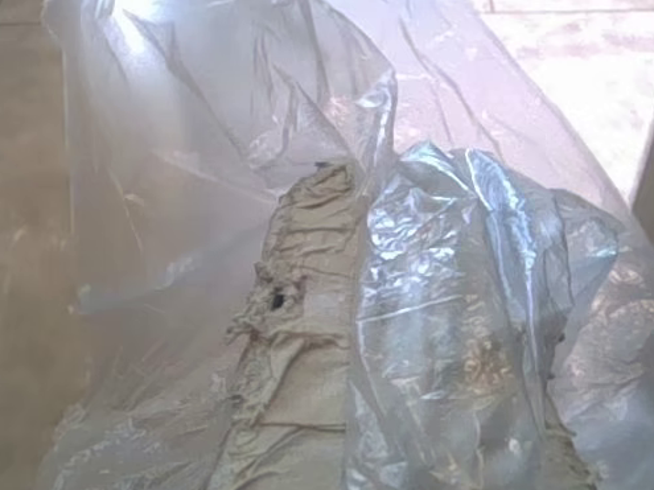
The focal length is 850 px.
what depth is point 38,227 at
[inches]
42.2 inches
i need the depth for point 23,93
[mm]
1262 millimetres
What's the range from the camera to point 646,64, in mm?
1244 millimetres
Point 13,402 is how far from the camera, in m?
0.897 metres
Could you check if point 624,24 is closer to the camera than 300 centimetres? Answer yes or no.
yes
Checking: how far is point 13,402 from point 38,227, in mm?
260 millimetres
